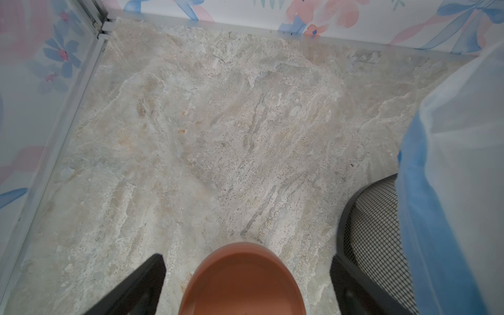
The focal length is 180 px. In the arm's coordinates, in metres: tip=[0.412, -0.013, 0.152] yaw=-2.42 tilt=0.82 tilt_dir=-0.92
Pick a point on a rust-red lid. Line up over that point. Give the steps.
Rust-red lid: at (243, 281)
Spot straight below the gripper: (246, 255)
Offset right in the picture ≈ -0.002 m
Offset up in the picture ≈ -0.014 m
Picture right, in the arm's axes = (cos(yaw), sin(yaw)) = (cos(-2.42), sin(-2.42)) = (-0.751, -0.661)
Picture up, in the arm's axes = (-sin(yaw), cos(yaw)) = (0.661, -0.751)
Move = offset right · picture right + offset up · picture up = -0.002 · (-0.751, -0.661) + (-0.014) · (0.661, -0.751) = (-0.008, 0.012) m
New position = tip + move = (0.412, -0.013) + (-0.008, 0.012) = (0.404, -0.001) m
Distance to move = √((-0.008)² + 0.012²) = 0.014 m
Already lined up (within 0.02 m)? 0.014 < 0.02, so yes
